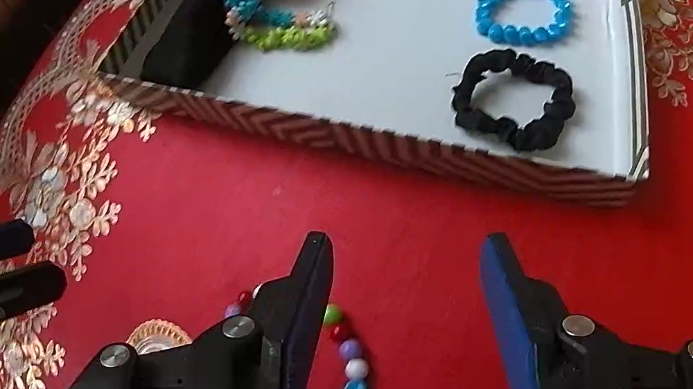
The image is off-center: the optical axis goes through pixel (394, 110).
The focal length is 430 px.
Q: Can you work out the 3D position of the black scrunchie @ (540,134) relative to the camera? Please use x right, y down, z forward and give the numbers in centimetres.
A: [6.8, -0.1, 19.9]
